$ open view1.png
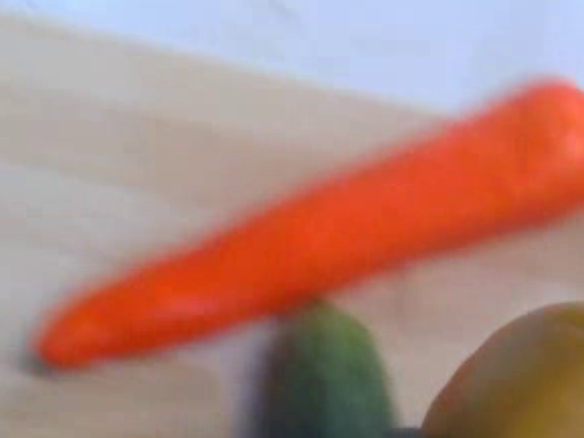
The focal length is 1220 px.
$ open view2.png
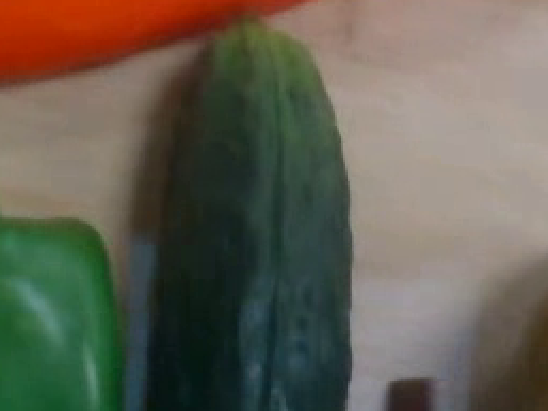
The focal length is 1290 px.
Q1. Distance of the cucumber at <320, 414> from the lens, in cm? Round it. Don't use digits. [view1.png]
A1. thirty-one centimetres

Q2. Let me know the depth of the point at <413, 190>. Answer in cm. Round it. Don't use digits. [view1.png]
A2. thirty-four centimetres

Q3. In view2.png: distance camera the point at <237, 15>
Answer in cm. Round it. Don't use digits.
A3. twenty-nine centimetres

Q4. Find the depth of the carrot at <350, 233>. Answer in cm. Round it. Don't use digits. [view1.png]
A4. thirty-four centimetres

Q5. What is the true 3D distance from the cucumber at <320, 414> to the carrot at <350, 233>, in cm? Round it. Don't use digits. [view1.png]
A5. five centimetres

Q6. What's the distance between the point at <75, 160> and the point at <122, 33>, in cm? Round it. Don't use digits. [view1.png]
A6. five centimetres

